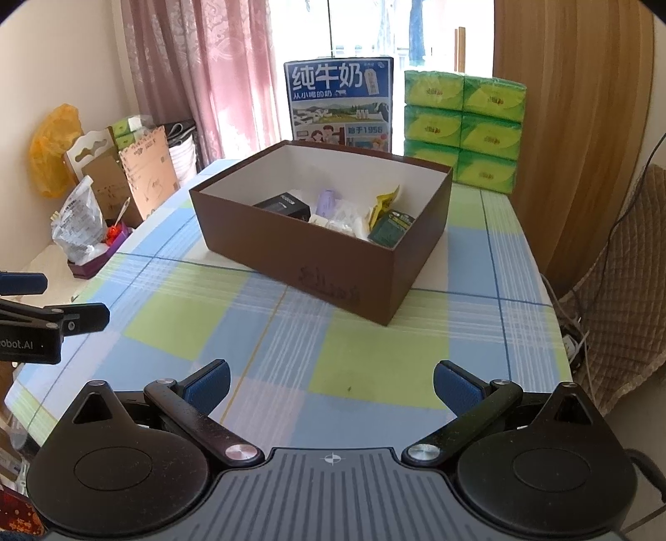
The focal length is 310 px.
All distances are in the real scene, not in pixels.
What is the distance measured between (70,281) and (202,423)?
1.334 meters

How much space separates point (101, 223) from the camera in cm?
100.5

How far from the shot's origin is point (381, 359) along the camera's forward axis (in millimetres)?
330

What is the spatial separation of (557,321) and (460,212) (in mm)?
278

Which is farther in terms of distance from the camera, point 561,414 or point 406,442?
point 406,442

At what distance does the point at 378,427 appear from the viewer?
0.273 m

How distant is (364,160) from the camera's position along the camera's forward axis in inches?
19.62

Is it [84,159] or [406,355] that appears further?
[84,159]

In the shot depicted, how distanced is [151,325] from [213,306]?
3.83 inches

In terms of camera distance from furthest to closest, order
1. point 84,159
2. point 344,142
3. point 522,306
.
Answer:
point 84,159 → point 344,142 → point 522,306

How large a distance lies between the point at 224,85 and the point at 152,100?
56.0 centimetres

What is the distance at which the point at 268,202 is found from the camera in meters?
0.510

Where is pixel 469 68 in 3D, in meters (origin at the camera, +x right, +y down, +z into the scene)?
(0.412, -0.651, 0.680)

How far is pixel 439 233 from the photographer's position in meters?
0.452

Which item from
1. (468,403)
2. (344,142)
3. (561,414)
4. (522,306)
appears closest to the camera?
(561,414)

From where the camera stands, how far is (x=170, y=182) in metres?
1.317

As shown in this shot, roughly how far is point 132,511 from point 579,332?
2.907 feet

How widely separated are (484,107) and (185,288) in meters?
0.636

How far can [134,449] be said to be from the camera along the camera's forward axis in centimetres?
5.0

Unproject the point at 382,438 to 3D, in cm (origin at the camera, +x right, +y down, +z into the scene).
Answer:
(4.9, 14.0, 26.4)

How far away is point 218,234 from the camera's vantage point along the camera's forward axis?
446mm

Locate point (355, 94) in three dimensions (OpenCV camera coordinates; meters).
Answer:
(0.051, -0.393, 0.542)

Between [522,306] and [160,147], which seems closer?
[522,306]
